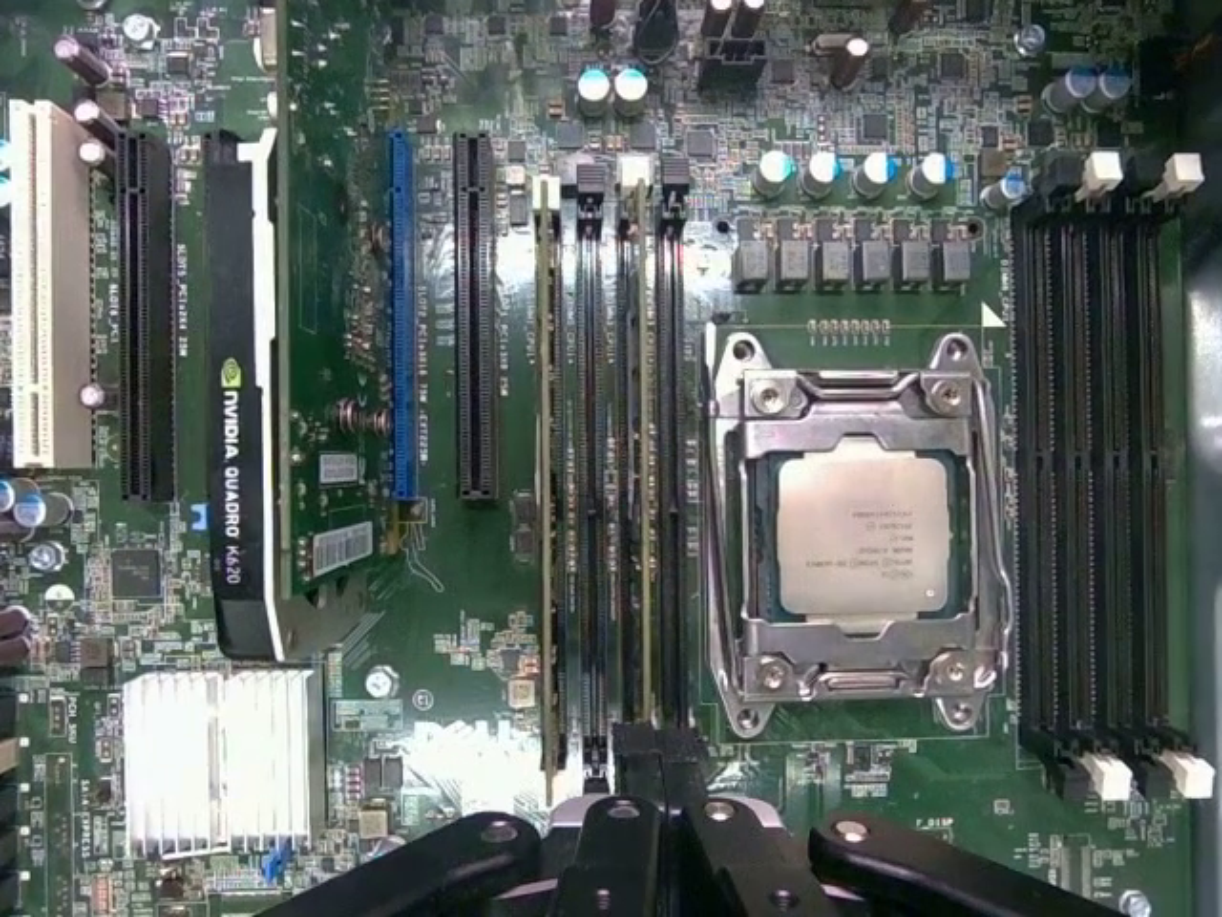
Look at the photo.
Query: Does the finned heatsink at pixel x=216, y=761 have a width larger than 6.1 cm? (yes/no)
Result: No.
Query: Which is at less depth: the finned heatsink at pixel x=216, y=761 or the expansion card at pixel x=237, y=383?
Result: expansion card
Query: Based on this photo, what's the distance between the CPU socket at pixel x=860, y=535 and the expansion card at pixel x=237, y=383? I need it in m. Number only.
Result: 0.142
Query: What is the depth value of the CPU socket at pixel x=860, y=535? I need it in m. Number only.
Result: 0.188
